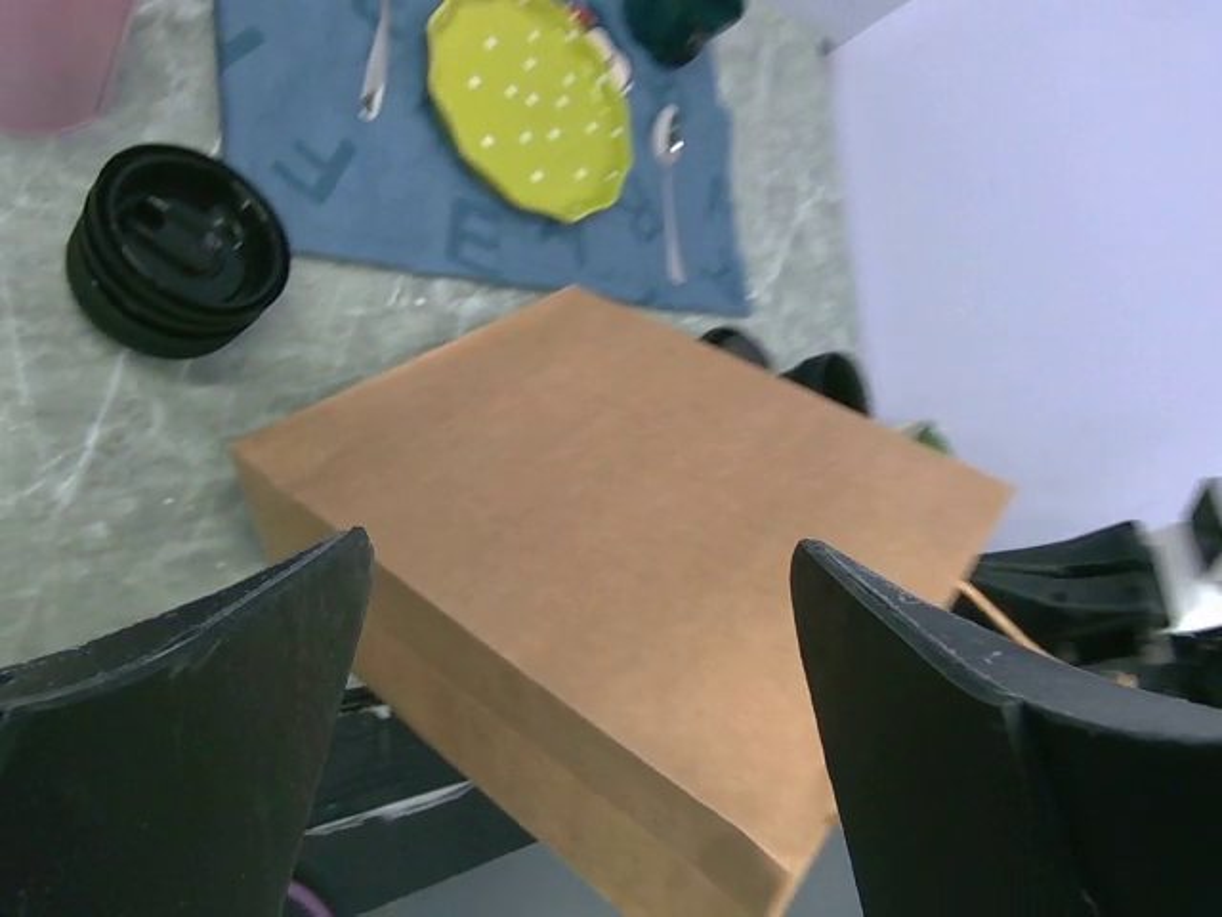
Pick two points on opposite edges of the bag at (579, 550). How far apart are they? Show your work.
Real size ≈ 28.9 cm
Opposite edges: (460, 769), (695, 338)
Size in the image = √((695 − 460)² + (769 − 338)²) = 491 px
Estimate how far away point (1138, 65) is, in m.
0.736
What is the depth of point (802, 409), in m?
0.436
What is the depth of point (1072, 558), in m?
0.400
